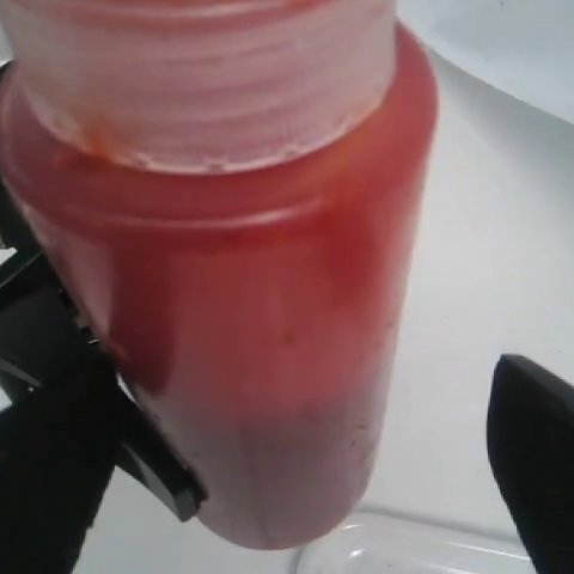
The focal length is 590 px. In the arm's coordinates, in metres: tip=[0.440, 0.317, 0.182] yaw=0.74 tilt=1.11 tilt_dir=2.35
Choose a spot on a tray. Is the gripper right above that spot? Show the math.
Tray: pixel (416, 544)
Going straight down, the gripper lands: below the picture
Error right in the picture ≈ 0.048 m
Error up in the picture ≈ 0.042 m
Picture right, in the arm's axes = (cos(yaw), sin(yaw)) = (cos(0.74), sin(0.74)) = (0.738, 0.674)
Picture up, in the arm's axes = (-sin(yaw), cos(yaw)) = (-0.674, 0.738)
Move = error right × picture right + error up × picture up = 0.048 × (0.738, 0.674) + 0.042 × (-0.674, 0.738) = (0.007, 0.063) m
New position = tip + move = (0.440, 0.317) + (0.007, 0.063) = (0.447, 0.380) m
Distance to move = √(0.007² + 0.063²) = 0.063 m
Lined up (within 0.02 m)? 0.063 ≥ 0.02, so no
